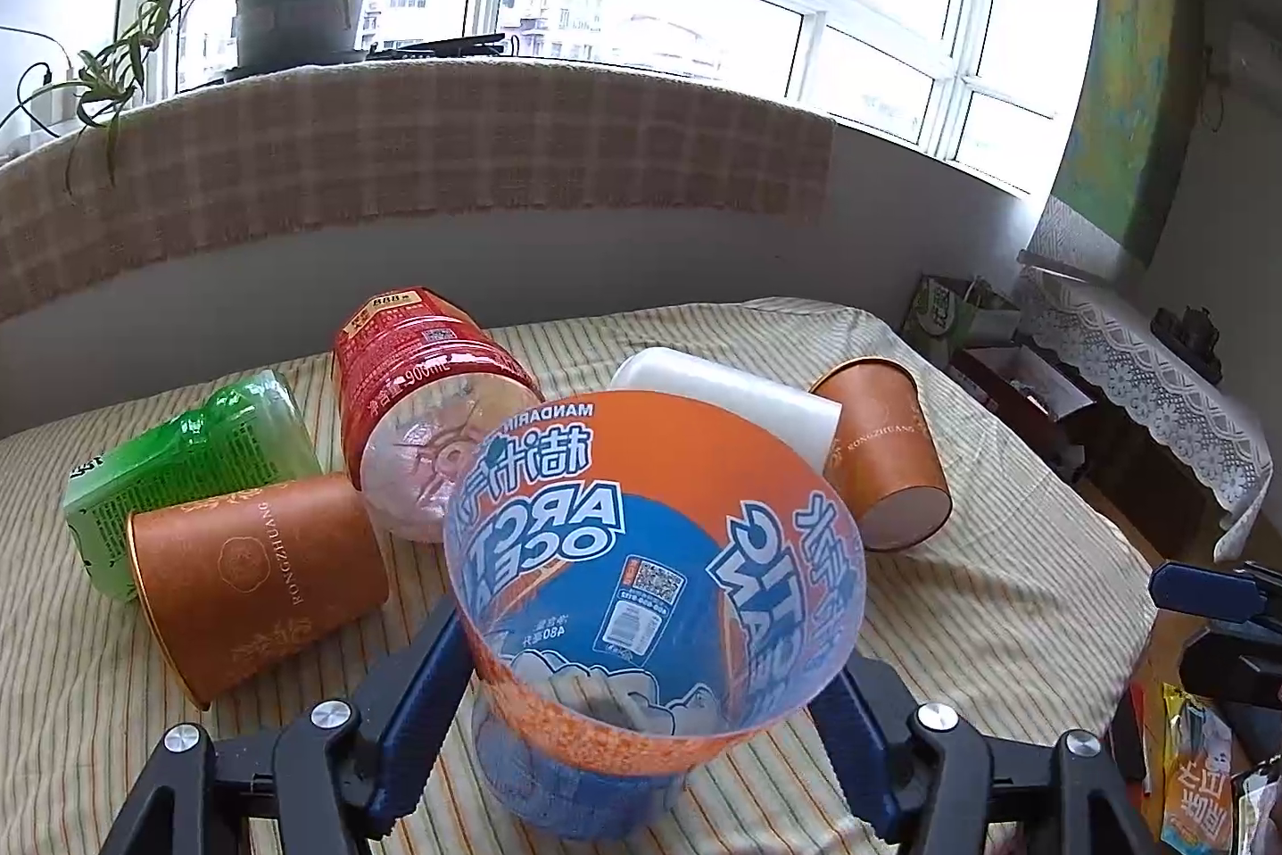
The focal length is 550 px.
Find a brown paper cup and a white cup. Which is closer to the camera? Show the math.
Brown paper cup: pixel (252, 575), depth ≈ 13.4 cm
White cup: pixel (797, 418), depth ≈ 20.6 cm
Compare the depths: 13.4 < 20.6
Answer: brown paper cup
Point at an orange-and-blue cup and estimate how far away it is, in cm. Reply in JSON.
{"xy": [658, 578], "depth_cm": 11.1}
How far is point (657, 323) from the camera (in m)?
0.409
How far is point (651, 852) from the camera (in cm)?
14.0
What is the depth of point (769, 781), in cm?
16.3
